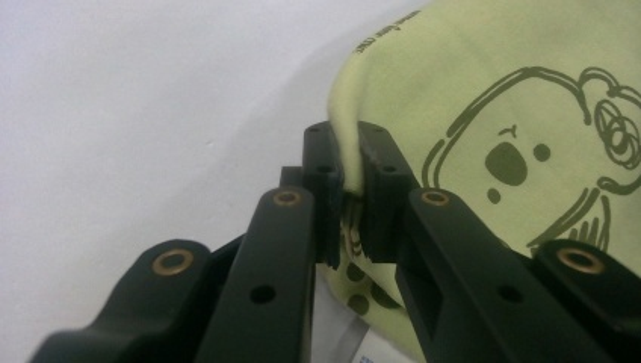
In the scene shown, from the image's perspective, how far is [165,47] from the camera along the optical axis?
0.133 metres

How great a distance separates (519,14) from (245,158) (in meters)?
0.137

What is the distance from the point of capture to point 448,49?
0.127m

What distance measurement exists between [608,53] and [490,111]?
87mm

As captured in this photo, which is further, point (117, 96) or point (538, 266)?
point (117, 96)

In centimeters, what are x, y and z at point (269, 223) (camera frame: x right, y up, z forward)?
(-1.1, -0.9, 6.8)

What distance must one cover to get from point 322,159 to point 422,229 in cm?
3.2

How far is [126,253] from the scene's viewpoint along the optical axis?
0.111 metres

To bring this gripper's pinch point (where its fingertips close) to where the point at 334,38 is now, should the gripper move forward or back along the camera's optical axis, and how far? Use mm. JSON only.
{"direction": "forward", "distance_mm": 40}

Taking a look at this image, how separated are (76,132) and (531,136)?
175 millimetres

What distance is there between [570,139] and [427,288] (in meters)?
0.112

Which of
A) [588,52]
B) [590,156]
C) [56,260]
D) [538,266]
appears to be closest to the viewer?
[538,266]

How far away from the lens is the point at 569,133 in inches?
5.43

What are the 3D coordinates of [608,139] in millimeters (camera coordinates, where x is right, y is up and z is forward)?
(126, 18, 142)

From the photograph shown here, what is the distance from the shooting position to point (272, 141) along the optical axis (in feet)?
0.427

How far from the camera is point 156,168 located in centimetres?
12.0

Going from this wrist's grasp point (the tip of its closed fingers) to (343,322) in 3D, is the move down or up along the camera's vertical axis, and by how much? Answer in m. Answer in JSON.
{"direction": "down", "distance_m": 0.052}

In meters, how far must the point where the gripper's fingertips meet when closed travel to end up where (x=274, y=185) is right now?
0.029

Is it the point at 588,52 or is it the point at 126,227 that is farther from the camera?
the point at 588,52

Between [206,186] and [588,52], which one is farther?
[588,52]

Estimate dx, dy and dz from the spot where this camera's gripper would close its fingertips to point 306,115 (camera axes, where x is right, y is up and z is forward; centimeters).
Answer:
(-1.1, 2.3, 2.8)

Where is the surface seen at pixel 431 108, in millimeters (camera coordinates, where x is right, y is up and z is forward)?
(41, 27, 122)

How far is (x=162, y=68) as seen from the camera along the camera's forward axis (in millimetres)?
130

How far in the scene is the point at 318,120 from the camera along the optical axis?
0.136 meters

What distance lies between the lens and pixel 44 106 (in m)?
0.119

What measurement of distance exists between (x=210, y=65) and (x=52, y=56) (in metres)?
0.058

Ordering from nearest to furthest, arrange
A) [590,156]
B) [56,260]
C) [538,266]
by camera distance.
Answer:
[538,266]
[56,260]
[590,156]
